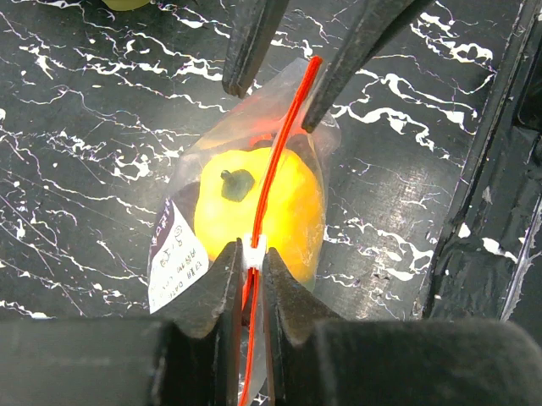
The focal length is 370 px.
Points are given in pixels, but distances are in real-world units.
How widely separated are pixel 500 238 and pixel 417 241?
0.275ft

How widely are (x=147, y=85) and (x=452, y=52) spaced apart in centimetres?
34.2

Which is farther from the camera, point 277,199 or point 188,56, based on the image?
point 188,56

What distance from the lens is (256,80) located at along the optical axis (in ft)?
1.346

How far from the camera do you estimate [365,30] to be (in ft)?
0.341

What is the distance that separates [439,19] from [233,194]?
36.7 cm

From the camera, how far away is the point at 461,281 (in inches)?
14.50

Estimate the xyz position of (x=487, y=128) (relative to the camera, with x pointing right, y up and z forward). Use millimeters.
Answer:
(228, 78, 392)

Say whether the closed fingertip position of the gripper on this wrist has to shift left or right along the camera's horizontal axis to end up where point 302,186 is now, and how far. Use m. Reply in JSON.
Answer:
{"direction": "right", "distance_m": 0.024}

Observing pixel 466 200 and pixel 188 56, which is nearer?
pixel 466 200

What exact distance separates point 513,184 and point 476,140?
58mm

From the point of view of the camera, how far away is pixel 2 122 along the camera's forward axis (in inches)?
16.27

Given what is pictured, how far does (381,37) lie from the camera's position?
4.13 inches

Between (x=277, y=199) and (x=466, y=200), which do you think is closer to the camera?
(x=277, y=199)

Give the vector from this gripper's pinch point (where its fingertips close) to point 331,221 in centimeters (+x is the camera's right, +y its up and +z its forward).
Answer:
(6.9, 0.1, 23.1)

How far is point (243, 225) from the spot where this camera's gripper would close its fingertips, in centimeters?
3.8

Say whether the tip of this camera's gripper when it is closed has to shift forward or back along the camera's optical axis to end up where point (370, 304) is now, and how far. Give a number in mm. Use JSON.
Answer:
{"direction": "forward", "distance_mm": 216}

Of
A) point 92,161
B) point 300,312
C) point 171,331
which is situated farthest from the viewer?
point 92,161

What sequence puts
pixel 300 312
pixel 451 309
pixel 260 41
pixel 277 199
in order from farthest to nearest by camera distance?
pixel 451 309, pixel 277 199, pixel 260 41, pixel 300 312

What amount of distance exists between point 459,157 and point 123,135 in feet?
1.194

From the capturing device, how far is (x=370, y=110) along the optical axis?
1.312 feet

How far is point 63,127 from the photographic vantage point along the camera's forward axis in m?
0.409

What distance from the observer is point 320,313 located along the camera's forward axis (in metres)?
0.081

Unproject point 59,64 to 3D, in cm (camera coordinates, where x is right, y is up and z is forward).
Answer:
(-25.1, 16.5, 42.3)

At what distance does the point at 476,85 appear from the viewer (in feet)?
1.315

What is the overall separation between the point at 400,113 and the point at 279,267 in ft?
1.097

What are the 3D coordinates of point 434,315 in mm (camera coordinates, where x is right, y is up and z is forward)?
(160, -111, 364)
